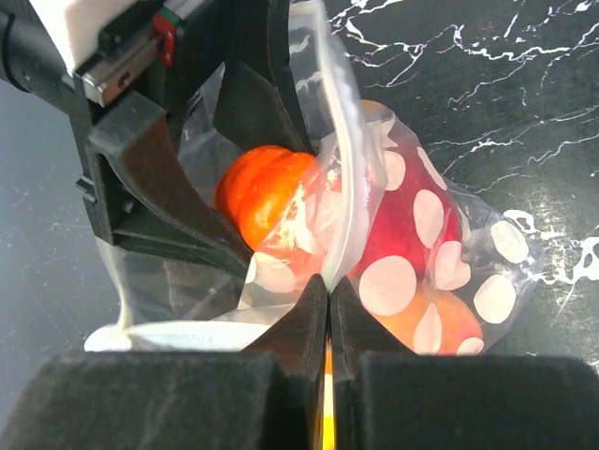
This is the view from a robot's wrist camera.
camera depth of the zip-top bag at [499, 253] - 255 mm.
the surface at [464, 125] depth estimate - 285 mm.
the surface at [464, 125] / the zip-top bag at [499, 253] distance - 97 mm.
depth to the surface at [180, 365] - 35 mm.
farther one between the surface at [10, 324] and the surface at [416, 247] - The surface at [10, 324].
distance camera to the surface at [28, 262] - 485 mm.
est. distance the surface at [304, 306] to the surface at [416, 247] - 78 mm.
